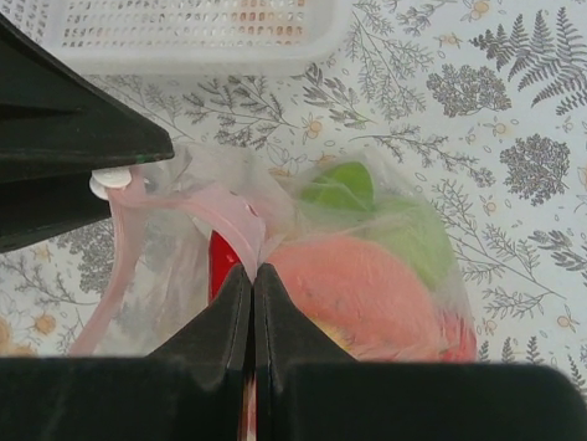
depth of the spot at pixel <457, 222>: 43.2 centimeters
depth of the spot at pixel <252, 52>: 36.2 centimeters
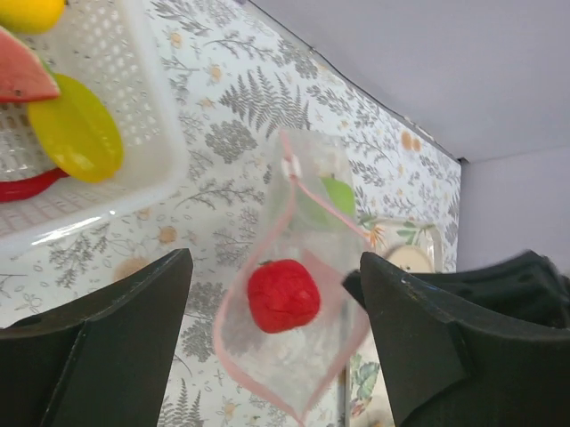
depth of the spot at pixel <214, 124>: 42.5 centimeters
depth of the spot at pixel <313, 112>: 53.8 centimeters
